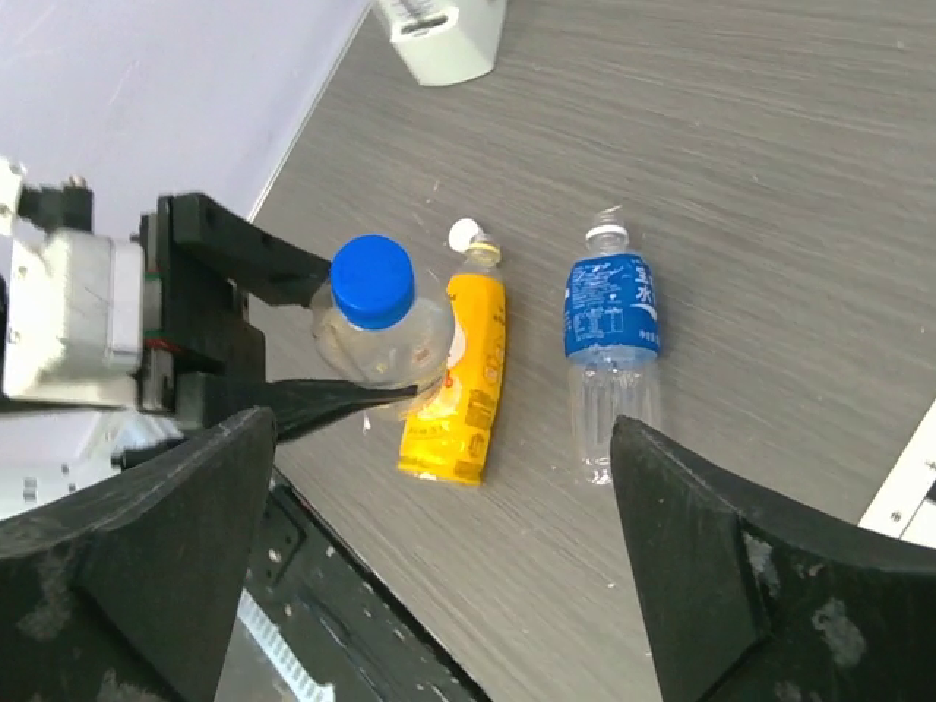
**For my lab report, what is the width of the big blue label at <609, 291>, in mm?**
63 mm

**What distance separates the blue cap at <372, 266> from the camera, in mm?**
223 mm

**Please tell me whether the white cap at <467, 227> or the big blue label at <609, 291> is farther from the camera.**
the white cap

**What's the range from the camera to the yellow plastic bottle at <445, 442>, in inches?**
19.2 in

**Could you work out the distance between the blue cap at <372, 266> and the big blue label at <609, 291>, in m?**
0.262 m

